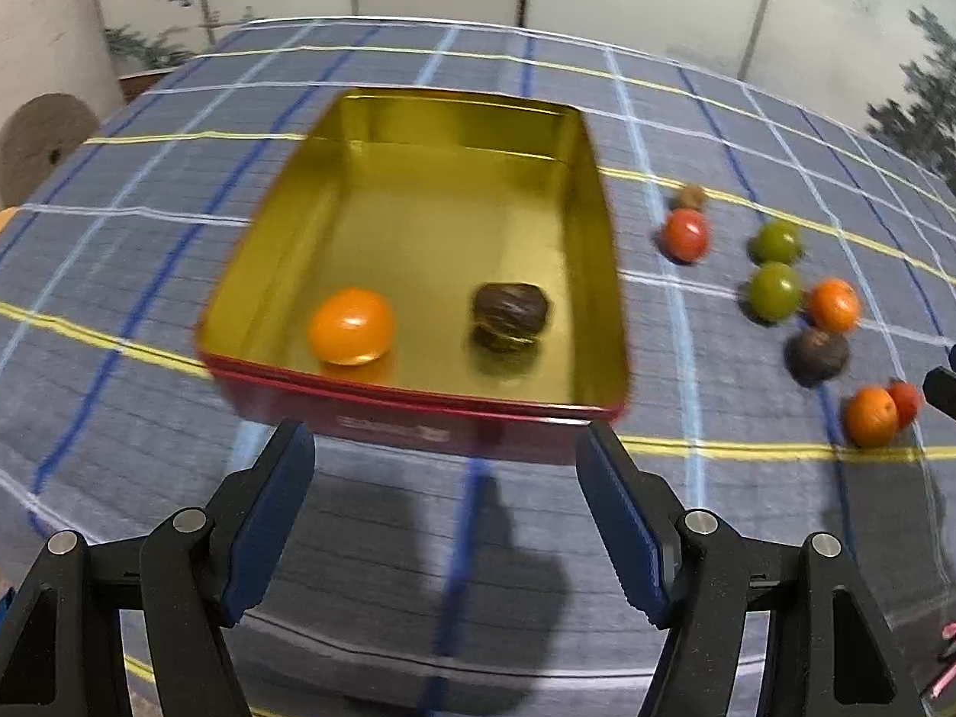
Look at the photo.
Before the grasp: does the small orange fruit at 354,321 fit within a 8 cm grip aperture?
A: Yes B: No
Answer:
A
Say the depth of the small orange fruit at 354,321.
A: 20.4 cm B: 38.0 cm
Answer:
A
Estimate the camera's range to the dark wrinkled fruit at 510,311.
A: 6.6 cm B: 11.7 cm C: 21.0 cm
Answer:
C
